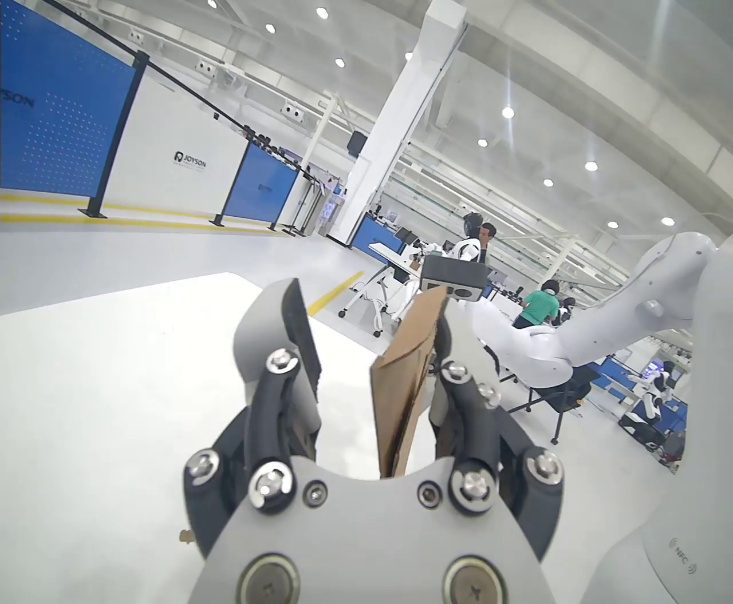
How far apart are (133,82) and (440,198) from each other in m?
5.54

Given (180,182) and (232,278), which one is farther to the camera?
(180,182)

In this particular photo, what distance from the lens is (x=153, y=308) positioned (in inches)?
18.34

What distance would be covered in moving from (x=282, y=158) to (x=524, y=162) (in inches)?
192.22

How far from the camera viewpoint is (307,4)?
443.9 centimetres

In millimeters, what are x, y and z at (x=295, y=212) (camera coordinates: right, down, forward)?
(-1361, -1556, 4705)

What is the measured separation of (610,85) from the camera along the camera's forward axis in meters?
3.56

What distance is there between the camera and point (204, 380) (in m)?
0.39

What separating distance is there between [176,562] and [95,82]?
8.024ft

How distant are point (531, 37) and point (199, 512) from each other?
5744 millimetres

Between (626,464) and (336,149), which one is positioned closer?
(626,464)

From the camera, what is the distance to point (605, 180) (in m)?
4.92

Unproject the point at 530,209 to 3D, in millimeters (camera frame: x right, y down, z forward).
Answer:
(3333, -1982, 5778)

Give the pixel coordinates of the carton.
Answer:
[404, 372]

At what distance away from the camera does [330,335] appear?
0.74m

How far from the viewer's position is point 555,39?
3560 mm

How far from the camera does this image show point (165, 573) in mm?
197

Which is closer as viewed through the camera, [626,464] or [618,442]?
[626,464]
